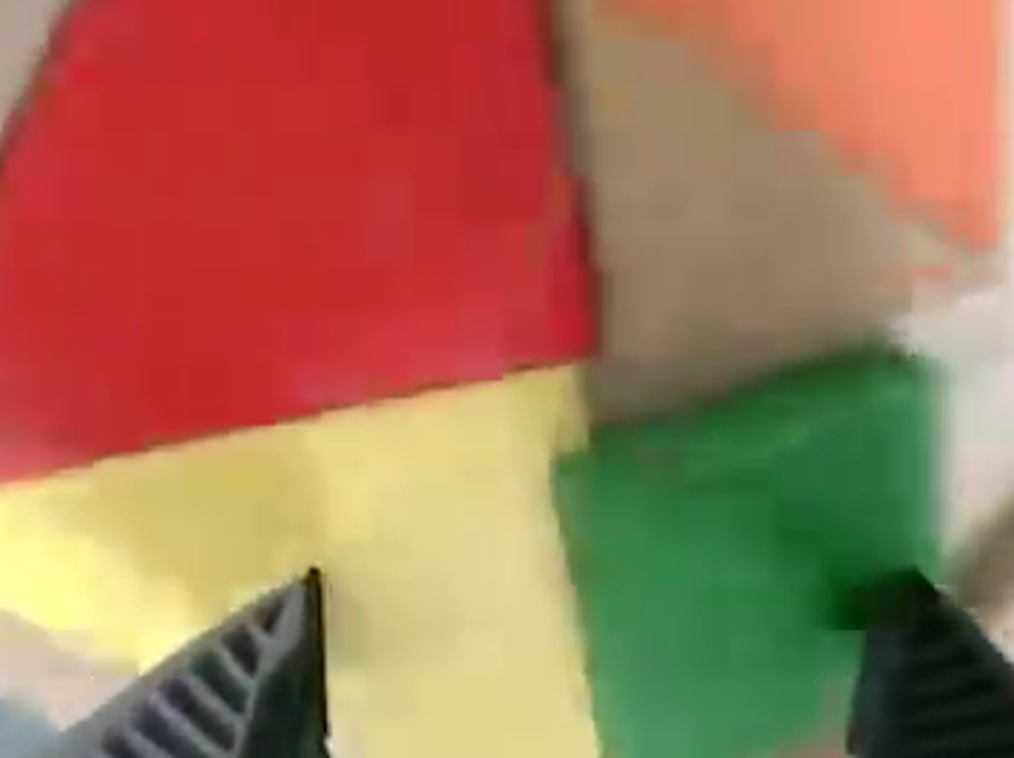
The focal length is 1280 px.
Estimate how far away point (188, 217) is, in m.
0.108
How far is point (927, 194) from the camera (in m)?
0.111
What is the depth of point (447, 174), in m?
0.107
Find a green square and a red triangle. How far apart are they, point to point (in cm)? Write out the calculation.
Green square: at (731, 520), depth ≈ 12.0 cm
Red triangle: at (276, 194), depth ≈ 10.7 cm
Offset across the image ≈ 4.9 cm
Depth offset = 12.0 - 10.7 = 1.3 cm
Total distance = √(offset across the image² + depth offset²) = √(4.9² + 1.3²) = 5.1 cm
